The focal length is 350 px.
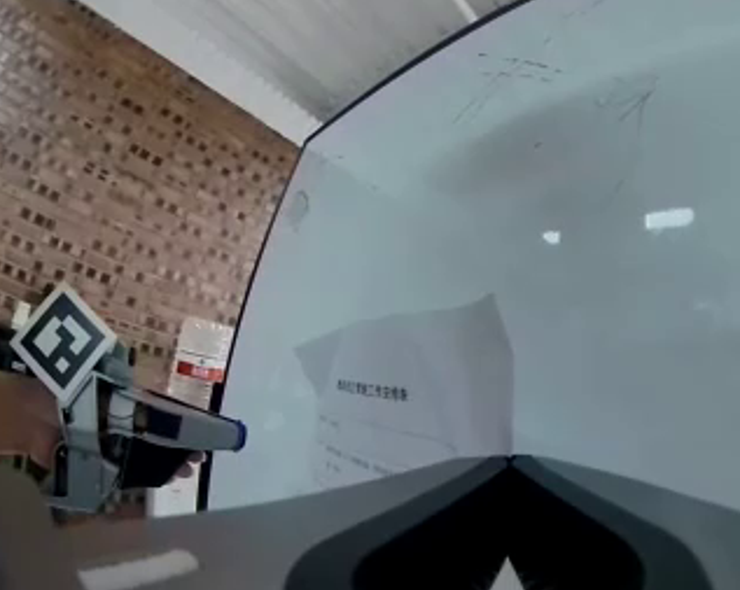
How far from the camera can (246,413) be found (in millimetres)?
580

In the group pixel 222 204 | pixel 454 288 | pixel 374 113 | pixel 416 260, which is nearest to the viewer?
pixel 454 288

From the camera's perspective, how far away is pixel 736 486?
0.287 feet

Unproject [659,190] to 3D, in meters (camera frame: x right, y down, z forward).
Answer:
(0.164, -0.064, 0.154)

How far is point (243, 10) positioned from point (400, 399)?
86.35 inches

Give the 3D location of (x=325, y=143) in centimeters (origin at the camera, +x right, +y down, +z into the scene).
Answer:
(-9.8, -29.3, 69.6)

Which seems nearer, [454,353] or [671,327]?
[671,327]

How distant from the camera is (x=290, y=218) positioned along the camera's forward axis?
0.70 meters

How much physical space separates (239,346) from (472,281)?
1.864ft

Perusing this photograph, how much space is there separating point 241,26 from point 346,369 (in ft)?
7.06

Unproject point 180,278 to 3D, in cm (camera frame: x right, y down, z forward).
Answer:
(-90.0, -7.1, 174.0)

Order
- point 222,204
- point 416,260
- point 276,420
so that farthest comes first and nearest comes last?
1. point 222,204
2. point 276,420
3. point 416,260

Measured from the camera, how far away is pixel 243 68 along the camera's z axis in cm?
183.0

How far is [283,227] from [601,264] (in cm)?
62.5

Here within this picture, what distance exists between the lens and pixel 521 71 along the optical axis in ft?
0.97

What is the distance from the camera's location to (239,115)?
6.058ft

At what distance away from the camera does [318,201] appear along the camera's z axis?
597 mm

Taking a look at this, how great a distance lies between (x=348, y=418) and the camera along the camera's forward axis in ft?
1.07

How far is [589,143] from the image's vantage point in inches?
8.10

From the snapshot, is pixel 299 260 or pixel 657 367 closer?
pixel 657 367

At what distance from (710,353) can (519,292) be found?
127 mm

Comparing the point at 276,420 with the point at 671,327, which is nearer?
the point at 671,327

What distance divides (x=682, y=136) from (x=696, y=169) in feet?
0.10
